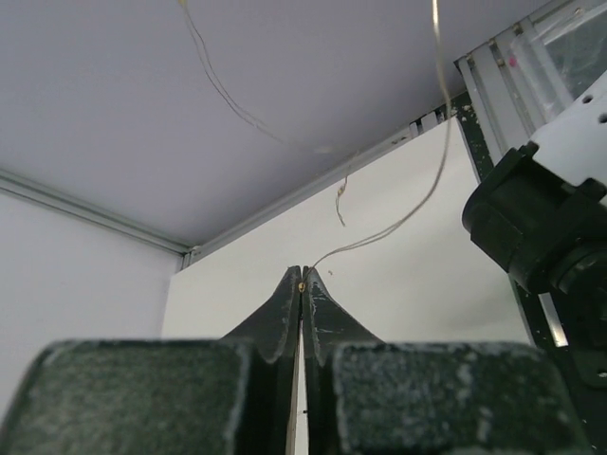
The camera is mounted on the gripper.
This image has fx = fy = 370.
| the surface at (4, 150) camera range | 25.2 inches |
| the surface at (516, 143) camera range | 15.7 inches |
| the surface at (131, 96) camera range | 21.4 inches |
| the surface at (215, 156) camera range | 25.8 inches |
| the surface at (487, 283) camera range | 14.6 inches |
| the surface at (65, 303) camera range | 27.9 inches |
